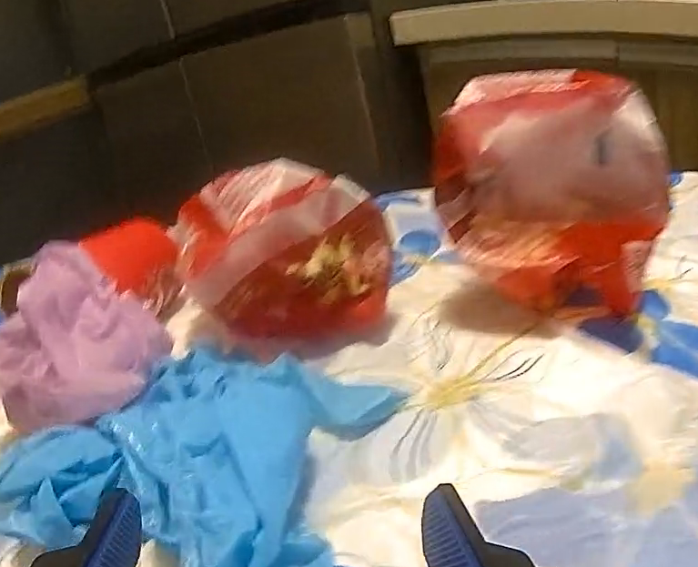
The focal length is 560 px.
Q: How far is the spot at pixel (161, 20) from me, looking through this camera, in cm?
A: Around 93.6 centimetres.
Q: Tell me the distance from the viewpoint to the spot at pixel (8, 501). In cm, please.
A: Around 13.7 centimetres.
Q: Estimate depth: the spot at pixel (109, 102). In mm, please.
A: Around 1139 millimetres.
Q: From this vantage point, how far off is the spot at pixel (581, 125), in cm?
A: Around 19.2 centimetres.
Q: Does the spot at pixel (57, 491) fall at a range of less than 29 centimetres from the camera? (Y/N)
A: Y.
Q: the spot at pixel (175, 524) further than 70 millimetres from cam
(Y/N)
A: Y.
